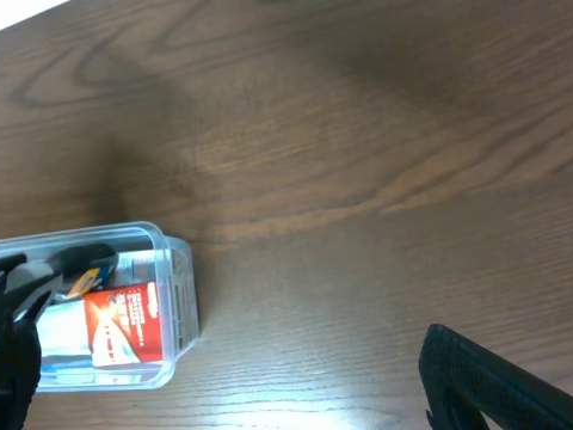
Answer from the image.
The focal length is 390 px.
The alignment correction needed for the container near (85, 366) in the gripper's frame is 13 centimetres to the left and 20 centimetres down.
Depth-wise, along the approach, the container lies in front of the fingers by 19 centimetres.
